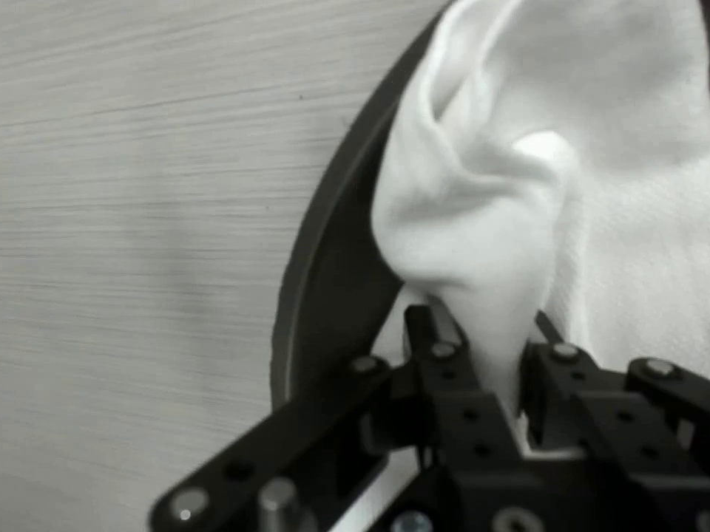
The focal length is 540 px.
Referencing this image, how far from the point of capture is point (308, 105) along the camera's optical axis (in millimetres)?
197

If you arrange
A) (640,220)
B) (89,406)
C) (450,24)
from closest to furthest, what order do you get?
(450,24) → (640,220) → (89,406)

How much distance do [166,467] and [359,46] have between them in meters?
0.262

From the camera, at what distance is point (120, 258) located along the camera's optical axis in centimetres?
27.2

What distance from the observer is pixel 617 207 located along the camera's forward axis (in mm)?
150

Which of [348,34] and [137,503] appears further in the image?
[137,503]

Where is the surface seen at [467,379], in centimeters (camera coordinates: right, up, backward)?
(2.4, -2.4, -11.6)

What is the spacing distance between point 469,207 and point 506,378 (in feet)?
0.149

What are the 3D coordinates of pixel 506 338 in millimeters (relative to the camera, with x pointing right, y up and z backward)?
(40, -19, -142)

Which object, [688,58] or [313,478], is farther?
[688,58]

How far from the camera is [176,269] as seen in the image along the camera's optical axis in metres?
0.257

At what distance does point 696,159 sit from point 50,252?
0.295 meters

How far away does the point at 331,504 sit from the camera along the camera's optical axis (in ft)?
0.336

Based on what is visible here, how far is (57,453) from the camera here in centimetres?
37.0

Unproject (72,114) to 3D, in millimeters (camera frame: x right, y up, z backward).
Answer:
(-127, 69, -250)

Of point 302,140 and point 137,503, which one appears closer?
point 302,140

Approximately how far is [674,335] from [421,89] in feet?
0.335

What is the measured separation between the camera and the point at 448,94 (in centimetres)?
13.6

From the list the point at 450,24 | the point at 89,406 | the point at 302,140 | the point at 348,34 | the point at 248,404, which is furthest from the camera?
the point at 89,406

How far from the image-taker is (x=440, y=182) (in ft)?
0.448

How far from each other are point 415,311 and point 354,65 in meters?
0.088

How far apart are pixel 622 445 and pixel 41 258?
0.987 feet

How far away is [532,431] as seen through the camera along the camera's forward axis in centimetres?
13.2
